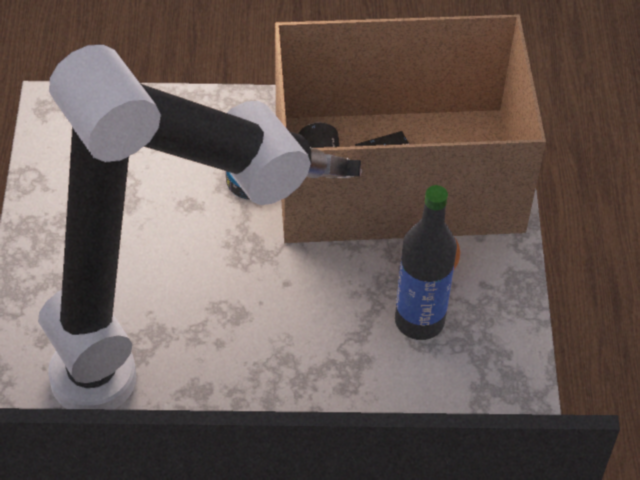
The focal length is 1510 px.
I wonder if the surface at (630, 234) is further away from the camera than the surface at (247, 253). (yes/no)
yes
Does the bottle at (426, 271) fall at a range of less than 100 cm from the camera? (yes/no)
no
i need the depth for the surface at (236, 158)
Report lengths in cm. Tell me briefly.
Somewhere near 192 cm.
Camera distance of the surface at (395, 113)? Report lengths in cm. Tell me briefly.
251 cm, roughly.
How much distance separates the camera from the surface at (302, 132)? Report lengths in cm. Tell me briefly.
It's roughly 241 cm from the lens.
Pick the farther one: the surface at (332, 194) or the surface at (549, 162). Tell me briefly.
The surface at (549, 162) sits farther back.
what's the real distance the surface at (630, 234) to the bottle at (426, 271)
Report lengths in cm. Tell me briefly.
Roughly 128 cm.
